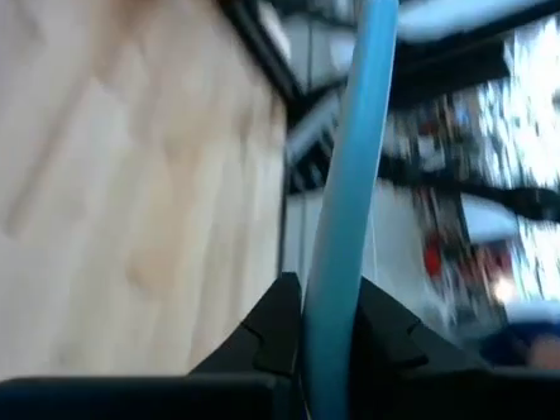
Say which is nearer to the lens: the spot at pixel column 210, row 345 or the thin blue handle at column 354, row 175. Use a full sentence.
Comparing the spot at pixel column 210, row 345 and the thin blue handle at column 354, row 175, the smaller distance from the camera belongs to the thin blue handle at column 354, row 175.
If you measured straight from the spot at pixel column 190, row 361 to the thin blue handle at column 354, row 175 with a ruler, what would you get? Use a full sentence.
The estimated distance from the thin blue handle at column 354, row 175 to the spot at pixel column 190, row 361 is 31.9 cm.
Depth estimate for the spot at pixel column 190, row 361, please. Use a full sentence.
Seen from the camera, the spot at pixel column 190, row 361 lies at a depth of 35.7 cm.
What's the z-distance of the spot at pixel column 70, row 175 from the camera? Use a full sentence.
The range from the camera to the spot at pixel column 70, row 175 is 29.2 cm.
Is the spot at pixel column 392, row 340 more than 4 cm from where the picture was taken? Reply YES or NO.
YES.
